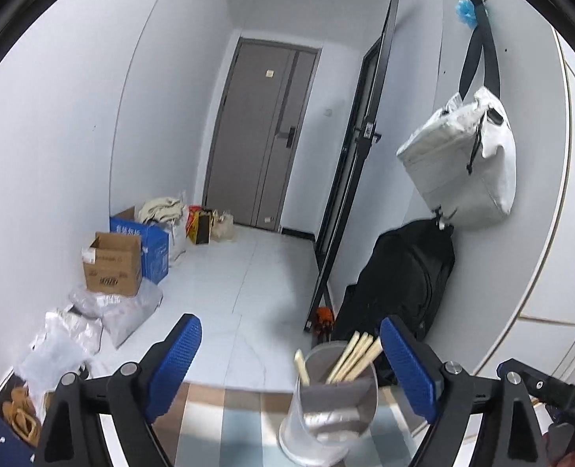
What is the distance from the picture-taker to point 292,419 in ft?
0.796

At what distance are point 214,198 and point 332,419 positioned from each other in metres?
2.502

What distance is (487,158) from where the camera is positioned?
10.98 inches

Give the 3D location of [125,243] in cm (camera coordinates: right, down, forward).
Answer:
(-73.5, 3.2, 92.8)

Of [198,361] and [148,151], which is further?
[148,151]

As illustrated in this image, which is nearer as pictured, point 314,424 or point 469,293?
point 314,424

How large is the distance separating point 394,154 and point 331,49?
6.206 feet

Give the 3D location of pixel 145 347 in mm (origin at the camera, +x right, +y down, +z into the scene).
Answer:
(-597, 462, 805)

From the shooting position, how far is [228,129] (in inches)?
89.76

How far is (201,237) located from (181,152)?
29.40 inches

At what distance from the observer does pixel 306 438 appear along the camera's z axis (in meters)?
0.213

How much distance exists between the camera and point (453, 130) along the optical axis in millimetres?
276

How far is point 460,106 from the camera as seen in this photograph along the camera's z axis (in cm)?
38.6

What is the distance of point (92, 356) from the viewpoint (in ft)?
2.068

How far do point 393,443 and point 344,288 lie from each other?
99.4 centimetres

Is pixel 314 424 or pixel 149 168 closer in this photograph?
pixel 314 424

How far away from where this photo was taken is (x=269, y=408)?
0.336m

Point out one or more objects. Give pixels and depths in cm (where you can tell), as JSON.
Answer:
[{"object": "black bag", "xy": [405, 277], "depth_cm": 44.4}, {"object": "checked cloth", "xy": [243, 438], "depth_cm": 26.7}, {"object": "blue box", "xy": [149, 238], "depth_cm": 112.3}, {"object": "white bag", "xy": [464, 159], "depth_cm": 29.2}, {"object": "clear plastic cup", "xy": [330, 411]}]
